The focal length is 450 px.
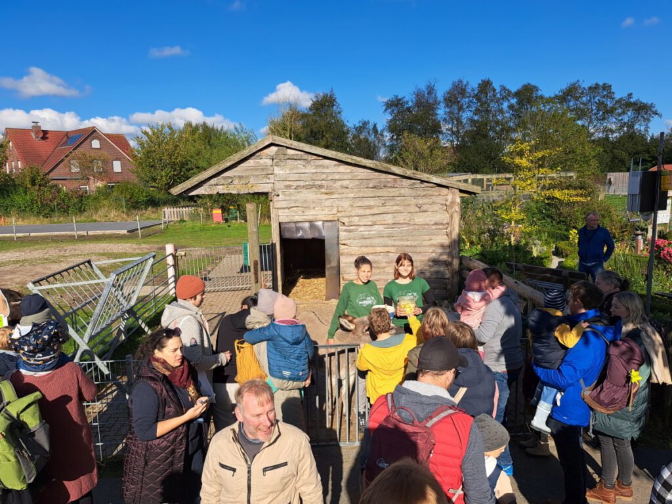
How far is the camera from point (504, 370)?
434 centimetres

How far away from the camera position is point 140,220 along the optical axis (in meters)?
35.8

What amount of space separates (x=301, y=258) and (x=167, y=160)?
2616 centimetres

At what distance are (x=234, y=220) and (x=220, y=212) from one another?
1522 millimetres

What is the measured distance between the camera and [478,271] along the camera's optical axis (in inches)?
185

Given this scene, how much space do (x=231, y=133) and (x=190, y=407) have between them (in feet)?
140

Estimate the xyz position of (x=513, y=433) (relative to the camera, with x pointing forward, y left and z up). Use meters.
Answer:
(4.92, -1.93, -1.98)

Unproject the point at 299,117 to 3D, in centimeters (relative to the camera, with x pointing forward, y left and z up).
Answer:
(4228, 341, 1257)

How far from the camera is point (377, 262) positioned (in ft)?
33.6

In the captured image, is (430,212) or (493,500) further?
(430,212)

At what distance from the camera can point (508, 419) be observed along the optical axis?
17.7 ft

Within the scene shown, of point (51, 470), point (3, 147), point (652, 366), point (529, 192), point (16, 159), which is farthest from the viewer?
point (16, 159)

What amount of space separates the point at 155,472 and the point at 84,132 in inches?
2259

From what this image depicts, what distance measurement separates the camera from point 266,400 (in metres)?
2.54

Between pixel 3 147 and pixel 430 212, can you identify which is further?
pixel 3 147

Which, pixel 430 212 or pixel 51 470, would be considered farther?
pixel 430 212

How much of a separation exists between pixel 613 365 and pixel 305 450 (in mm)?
2472

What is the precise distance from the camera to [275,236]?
10102mm

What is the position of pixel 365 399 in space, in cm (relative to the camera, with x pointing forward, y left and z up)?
(518, -33, -169)

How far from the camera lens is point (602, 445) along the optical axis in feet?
12.6

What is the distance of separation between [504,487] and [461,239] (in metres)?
15.4

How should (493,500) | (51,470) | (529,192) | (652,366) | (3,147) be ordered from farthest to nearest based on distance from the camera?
1. (3,147)
2. (529,192)
3. (652,366)
4. (51,470)
5. (493,500)

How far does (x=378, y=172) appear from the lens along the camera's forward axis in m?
9.97
